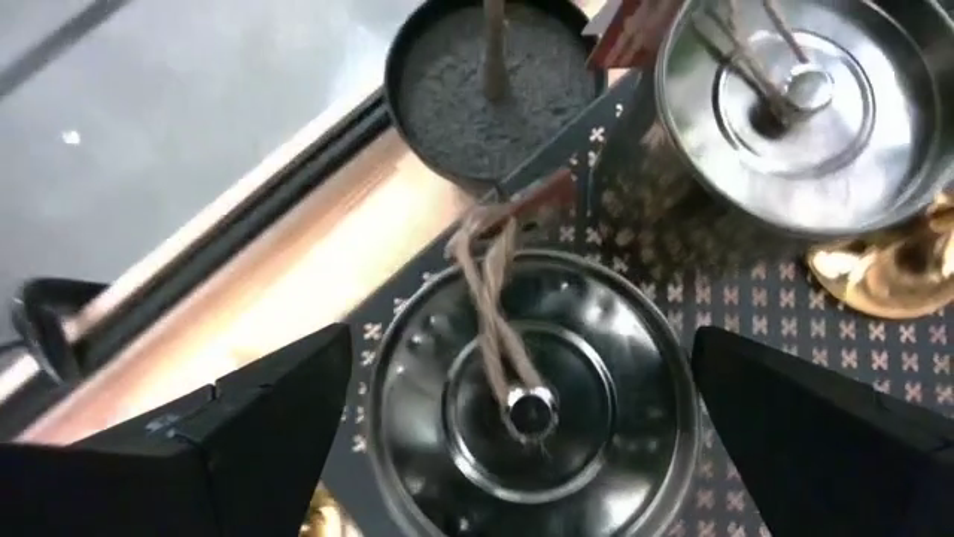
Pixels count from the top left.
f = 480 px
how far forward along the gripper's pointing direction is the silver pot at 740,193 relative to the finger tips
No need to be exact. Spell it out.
two centimetres
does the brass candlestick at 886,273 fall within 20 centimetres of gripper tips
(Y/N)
Y
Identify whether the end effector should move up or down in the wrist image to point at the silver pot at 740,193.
up
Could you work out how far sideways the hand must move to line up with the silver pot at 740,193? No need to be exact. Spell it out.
right: five centimetres
